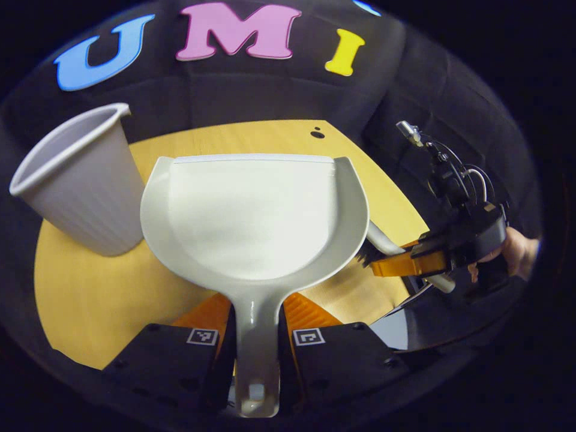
Question: I'm trying to figure out how much farther back the surface at <209, 264> is than the surface at <285, 312>. Any idea?
Answer: 2.5 cm

Question: Of the surface at <207, 341> and the surface at <288, 310>, which sits deeper in the scene?
Answer: the surface at <288, 310>

Question: Based on this photo, what's the distance between the surface at <209, 264> and the surface at <207, 341>?
Answer: 6.9 cm

Question: Say how far the surface at <358, 329> is from the surface at <288, 310>.
Answer: 4.3 cm

